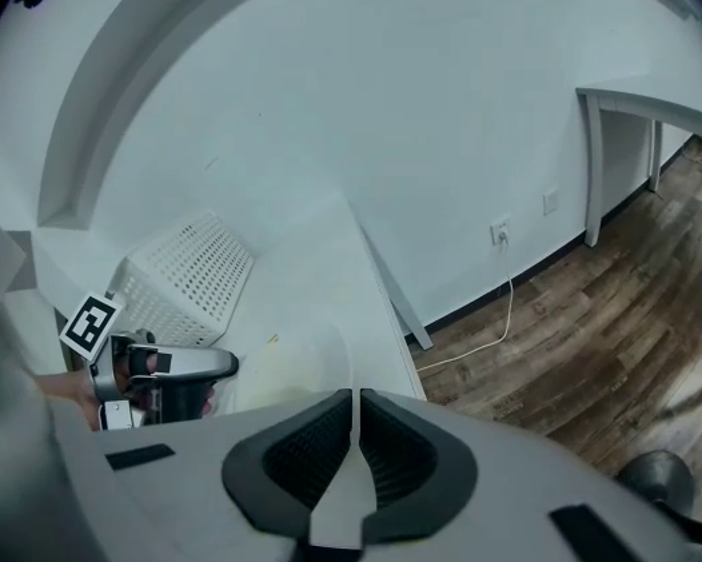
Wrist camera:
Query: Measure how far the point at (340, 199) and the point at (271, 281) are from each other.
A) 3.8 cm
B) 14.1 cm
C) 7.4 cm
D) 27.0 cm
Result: D) 27.0 cm
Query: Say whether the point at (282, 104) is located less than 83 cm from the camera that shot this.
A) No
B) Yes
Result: B) Yes
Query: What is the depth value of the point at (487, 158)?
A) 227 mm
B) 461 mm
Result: B) 461 mm
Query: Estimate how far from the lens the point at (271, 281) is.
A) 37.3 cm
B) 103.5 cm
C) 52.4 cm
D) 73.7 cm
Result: A) 37.3 cm
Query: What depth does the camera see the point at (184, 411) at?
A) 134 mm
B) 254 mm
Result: A) 134 mm
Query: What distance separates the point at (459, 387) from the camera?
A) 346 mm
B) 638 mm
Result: B) 638 mm
